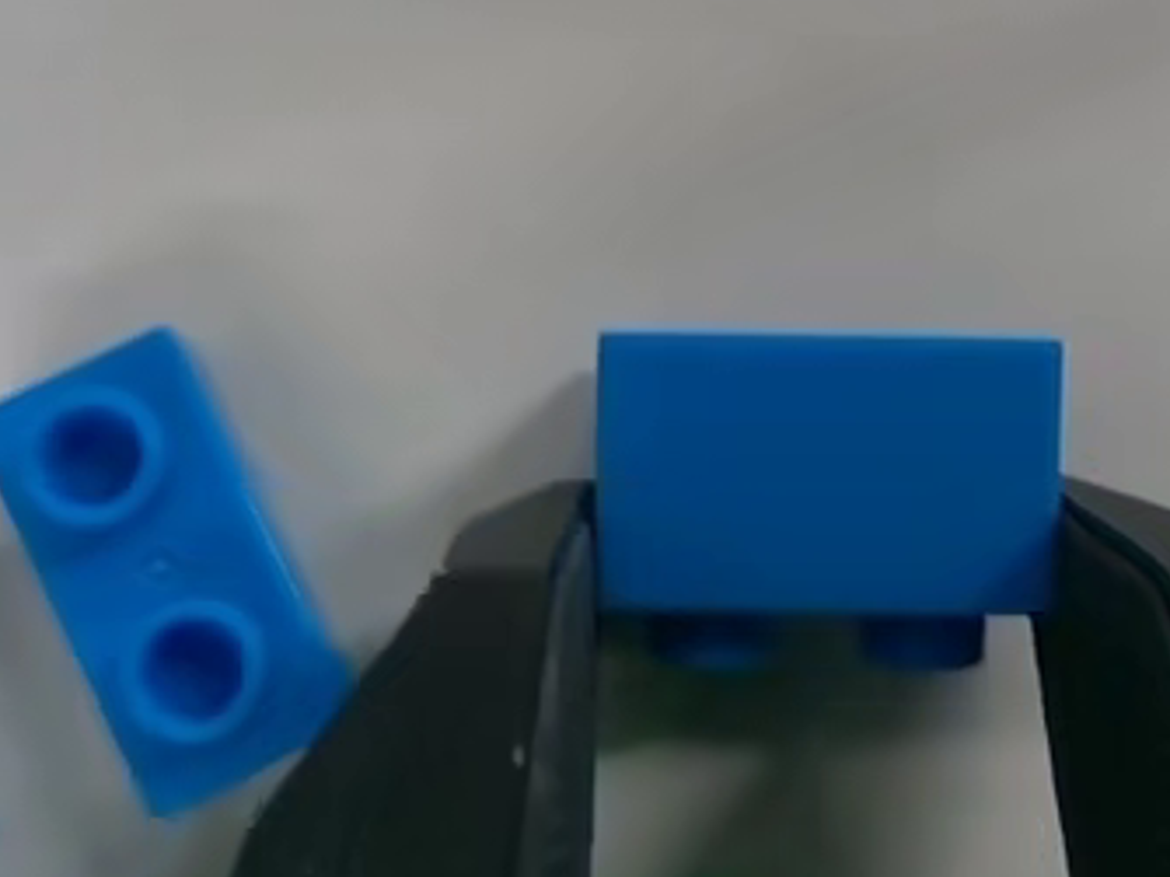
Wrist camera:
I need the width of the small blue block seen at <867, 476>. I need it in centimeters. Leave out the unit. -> 2.0
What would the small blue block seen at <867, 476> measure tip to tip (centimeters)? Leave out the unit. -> 3.2
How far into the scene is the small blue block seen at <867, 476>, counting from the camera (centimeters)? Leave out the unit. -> 9.6
